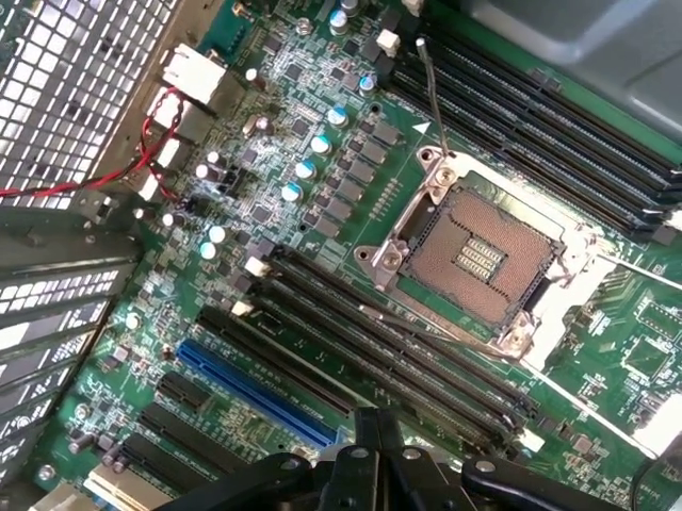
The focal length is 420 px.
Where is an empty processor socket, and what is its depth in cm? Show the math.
Location: (475, 256)
Opposite edges: (427, 225), (533, 291)
Size in pixels = √((533 - 427)² + (291 - 225)²) = 125 px
True size ≈ 5.9 cm
Distance = focal length × true size / size in pixels = 420 × 5.9 / 125 = 19.8 cm
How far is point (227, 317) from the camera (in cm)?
21.1
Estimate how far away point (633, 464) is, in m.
0.201
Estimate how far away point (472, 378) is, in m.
0.204
